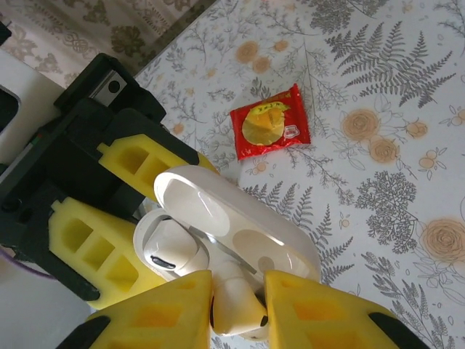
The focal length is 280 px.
- Would it be correct to say the red snack packet seen at <270, 123> sits farther from the lens than the open lid seen at <239, 221>?
a: no
b: yes
- b: yes
- Looking from the camera, where would a wedge on the seated earbud seen at <170, 249> stop it from drifting sideways into the red snack packet seen at <270, 123>, right or left?
a: left
b: right
- b: right
- If the seated earbud seen at <170, 249> slid steadily rightward across the picture while the red snack packet seen at <270, 123> stayed put, would their side-to-side gap shrink at first?
a: no
b: yes
- b: yes
